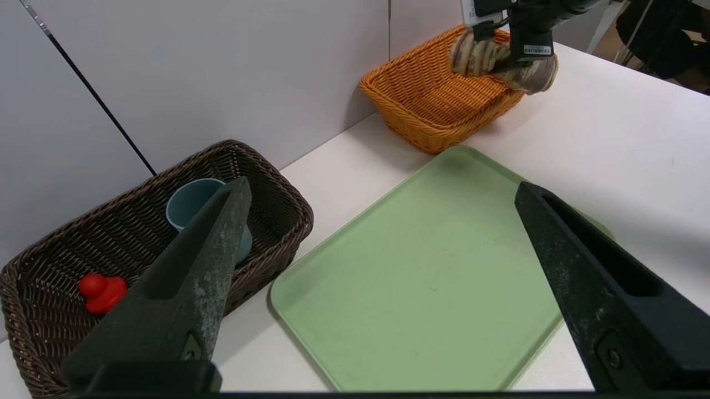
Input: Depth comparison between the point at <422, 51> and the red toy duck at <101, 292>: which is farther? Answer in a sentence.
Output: The point at <422, 51> is the more distant one.
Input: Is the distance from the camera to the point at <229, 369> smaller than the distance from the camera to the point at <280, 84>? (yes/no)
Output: yes
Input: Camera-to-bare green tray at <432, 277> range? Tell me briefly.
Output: Depth: 44.4 cm.
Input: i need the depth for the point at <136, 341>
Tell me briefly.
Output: Roughly 6.5 cm from the viewpoint.
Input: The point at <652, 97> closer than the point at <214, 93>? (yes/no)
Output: no
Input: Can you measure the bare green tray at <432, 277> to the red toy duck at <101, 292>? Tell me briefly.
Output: Around 39.7 cm.
